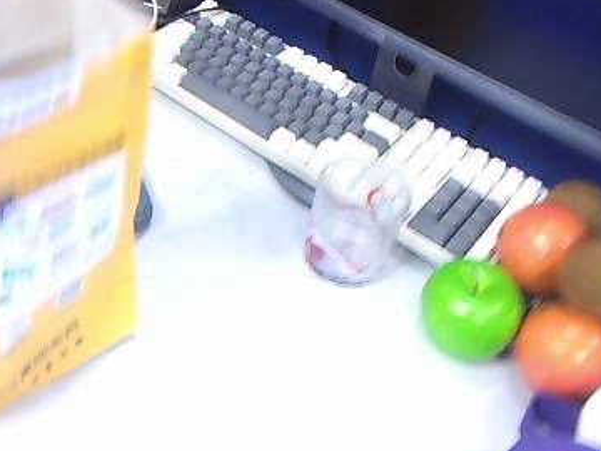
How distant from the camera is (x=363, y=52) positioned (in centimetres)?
85.2

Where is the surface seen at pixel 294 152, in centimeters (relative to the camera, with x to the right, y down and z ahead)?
(-0.6, -7.0, 73.0)

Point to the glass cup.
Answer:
(354,224)

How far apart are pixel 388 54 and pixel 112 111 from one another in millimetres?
428

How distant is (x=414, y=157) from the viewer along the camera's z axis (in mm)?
735

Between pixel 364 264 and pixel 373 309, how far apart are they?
4.1cm

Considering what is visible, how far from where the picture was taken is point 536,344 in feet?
1.927

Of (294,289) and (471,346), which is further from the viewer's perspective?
(294,289)

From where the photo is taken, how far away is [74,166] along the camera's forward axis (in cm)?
41.3

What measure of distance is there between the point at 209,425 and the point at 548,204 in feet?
1.077

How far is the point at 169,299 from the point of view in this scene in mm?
628

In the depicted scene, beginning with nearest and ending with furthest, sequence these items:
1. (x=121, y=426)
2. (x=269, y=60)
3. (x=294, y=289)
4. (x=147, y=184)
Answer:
(x=121, y=426) < (x=294, y=289) < (x=147, y=184) < (x=269, y=60)

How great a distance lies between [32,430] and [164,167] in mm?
287

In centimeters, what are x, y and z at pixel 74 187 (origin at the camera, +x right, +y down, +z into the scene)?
(-12.5, -2.1, 42.6)

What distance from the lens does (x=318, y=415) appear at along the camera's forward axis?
0.576 metres

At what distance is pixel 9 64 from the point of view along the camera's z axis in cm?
35.5

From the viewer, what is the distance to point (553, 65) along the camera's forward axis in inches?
22.42
